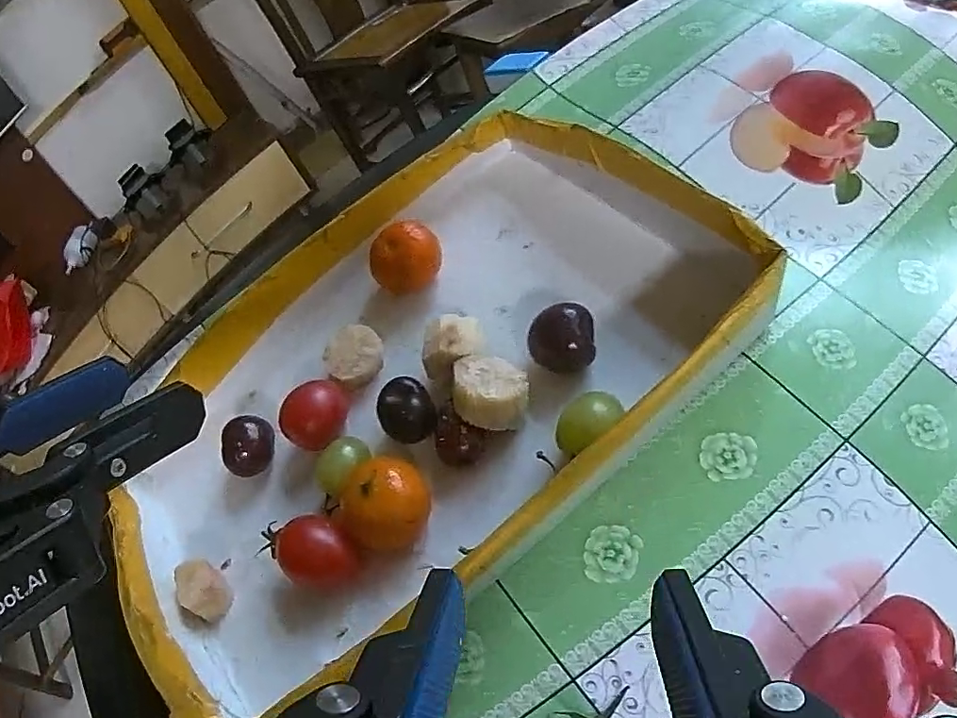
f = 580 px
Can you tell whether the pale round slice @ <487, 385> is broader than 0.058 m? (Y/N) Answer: N
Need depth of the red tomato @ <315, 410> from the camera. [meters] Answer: 0.244 m
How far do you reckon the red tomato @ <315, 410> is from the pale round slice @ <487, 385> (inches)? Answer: 3.3 in
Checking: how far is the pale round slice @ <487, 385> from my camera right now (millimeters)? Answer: 221 mm
